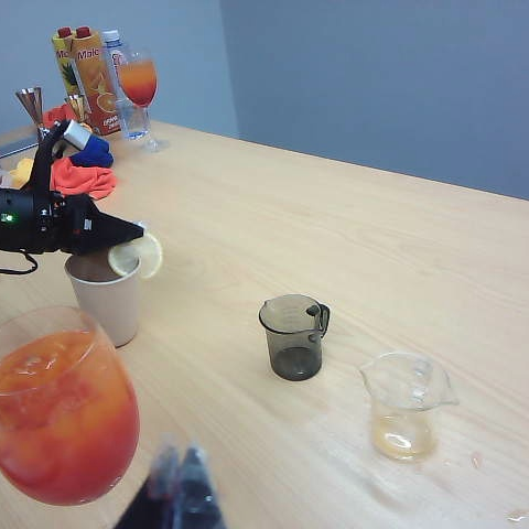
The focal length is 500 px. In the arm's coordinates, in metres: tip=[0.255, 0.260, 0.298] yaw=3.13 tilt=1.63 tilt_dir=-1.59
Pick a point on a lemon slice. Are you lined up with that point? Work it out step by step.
Lemon slice: at (141, 256)
Going straight down, the gripper lands: below the image
Gap right in the image: about -0.114 m
Gap up in the image: about 0.405 m
Image right, in the arm's axes = (cos(yaw), sin(yaw)) = (cos(3.13), sin(3.13)) = (-1.000, 0.012)
Image up, in the arm's axes = (-sin(yaw), cos(yaw)) = (-0.012, -1.000)
Move = gap right * image right + gap up * image up = -0.114 * (-1.000, 0.012) + 0.405 * (-0.012, -1.000) = (0.109, -0.406) m
Goal = tip + move = (0.255, 0.260) + (0.109, -0.406) = (0.364, -0.146) m
Distance to move = sqrt(0.109^2 + (-0.406)^2) = 0.420 m
Lined up (within 0.02 m)? 0.420 >= 0.02, so no
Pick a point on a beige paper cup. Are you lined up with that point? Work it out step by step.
Beige paper cup: at (105, 303)
Going straight down, the gripper lands: below the image
Gap right in the image: about -0.151 m
Gap up in the image: about 0.365 m
Image right, in the arm's axes = (cos(yaw), sin(yaw)) = (cos(3.13), sin(3.13)) = (-1.000, 0.012)
Image up, in the arm's axes = (-sin(yaw), cos(yaw)) = (-0.012, -1.000)
Move = gap right * image right + gap up * image up = -0.151 * (-1.000, 0.012) + 0.365 * (-0.012, -1.000) = (0.147, -0.367) m
Goal = tip + move = (0.255, 0.260) + (0.147, -0.367) = (0.402, -0.107) m
Distance to move = sqrt(0.147^2 + (-0.367)^2) = 0.395 m
Lined up (within 0.02 m)? 0.395 >= 0.02, so no
